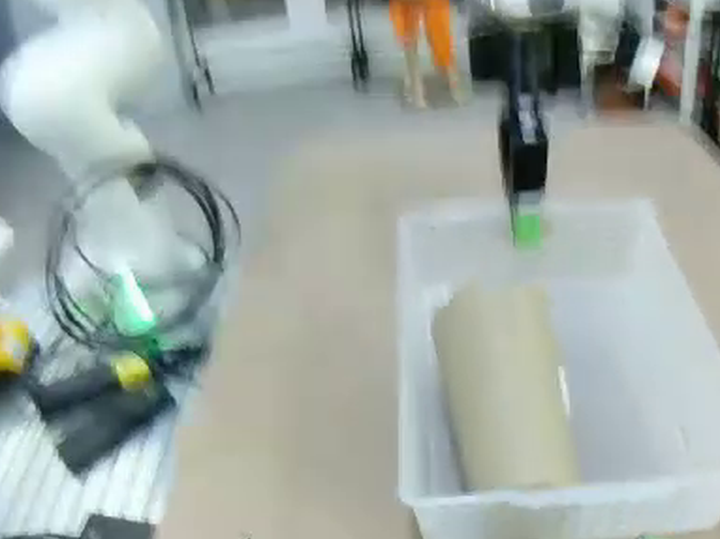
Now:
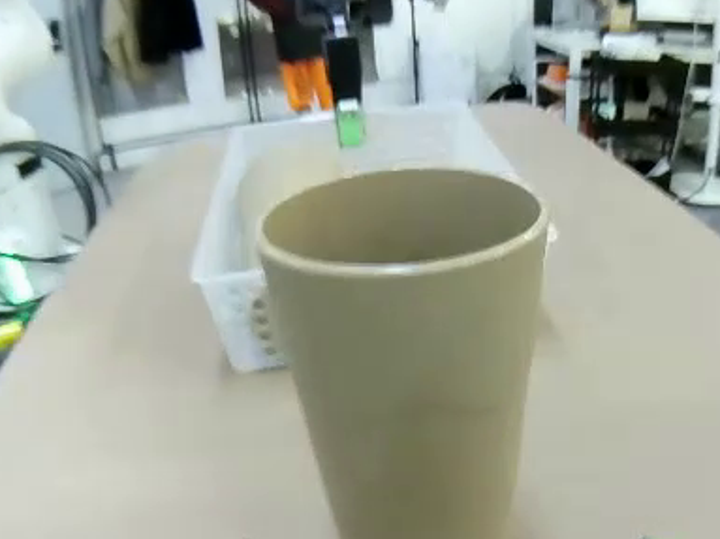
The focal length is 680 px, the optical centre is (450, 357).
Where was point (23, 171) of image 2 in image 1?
[138, 189]
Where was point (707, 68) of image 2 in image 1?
out of view
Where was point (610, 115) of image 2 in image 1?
out of view
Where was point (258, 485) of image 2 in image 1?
out of view
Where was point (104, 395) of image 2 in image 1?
out of view
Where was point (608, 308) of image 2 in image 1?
out of view
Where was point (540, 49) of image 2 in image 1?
out of view
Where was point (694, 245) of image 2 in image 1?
out of view
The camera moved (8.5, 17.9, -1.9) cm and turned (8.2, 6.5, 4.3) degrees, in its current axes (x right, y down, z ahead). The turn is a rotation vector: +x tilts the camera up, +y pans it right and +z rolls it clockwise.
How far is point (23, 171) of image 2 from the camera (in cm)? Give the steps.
Match in image 1: (138, 189)
Lens distortion: too large to triangulate
Estimated depth ~ 74.3 cm
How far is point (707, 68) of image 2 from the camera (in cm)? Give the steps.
Match in image 1: out of view, so can't triangulate
Estimated depth ~ 291.5 cm
